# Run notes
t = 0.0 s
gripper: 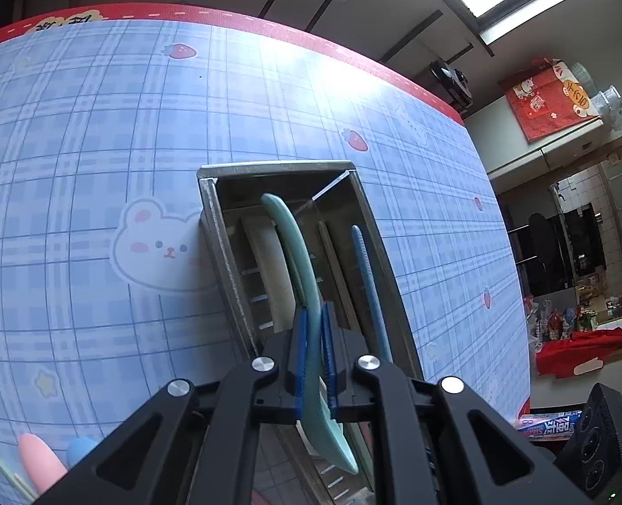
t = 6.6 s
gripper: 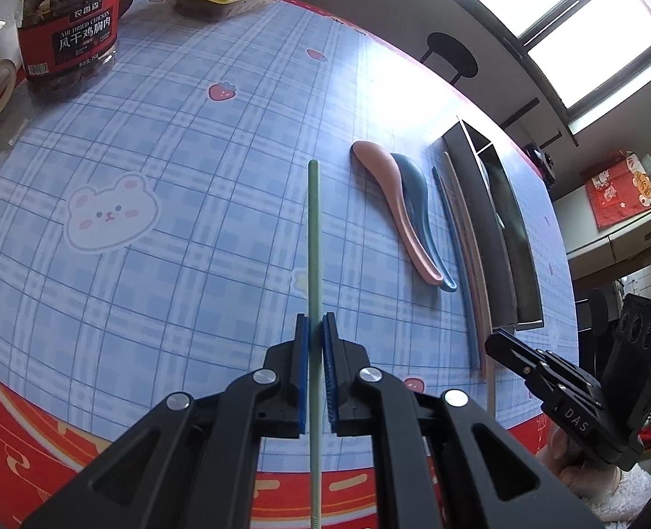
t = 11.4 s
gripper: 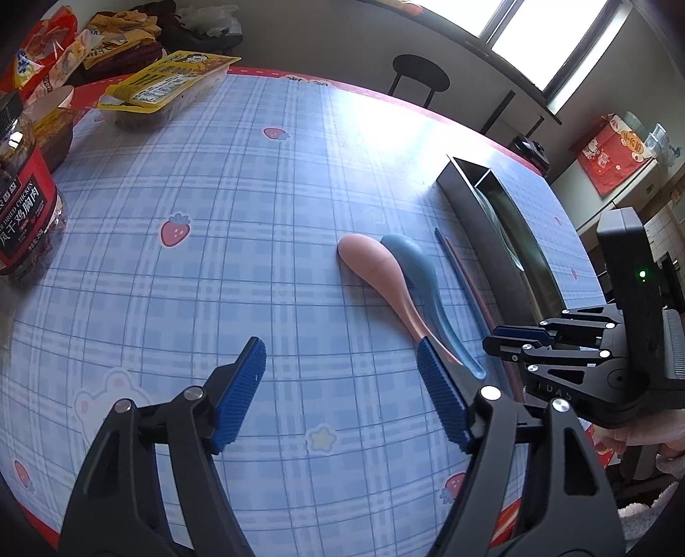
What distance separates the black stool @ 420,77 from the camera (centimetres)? 81.2 centimetres or so.
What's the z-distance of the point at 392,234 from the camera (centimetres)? That's 22.4 centimetres.
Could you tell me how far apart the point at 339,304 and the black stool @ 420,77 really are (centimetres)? Straight line: 107.8 centimetres.
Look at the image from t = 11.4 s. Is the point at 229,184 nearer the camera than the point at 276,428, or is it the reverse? The point at 276,428 is closest.
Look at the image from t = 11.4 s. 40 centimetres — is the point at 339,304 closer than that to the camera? Yes
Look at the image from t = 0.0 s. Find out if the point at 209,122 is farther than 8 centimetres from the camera Yes
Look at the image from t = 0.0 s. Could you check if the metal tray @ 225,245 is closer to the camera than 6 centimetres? No
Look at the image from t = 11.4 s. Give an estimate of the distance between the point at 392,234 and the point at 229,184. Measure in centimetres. Estimated: 14.9 centimetres.
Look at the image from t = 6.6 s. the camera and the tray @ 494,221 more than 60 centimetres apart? No
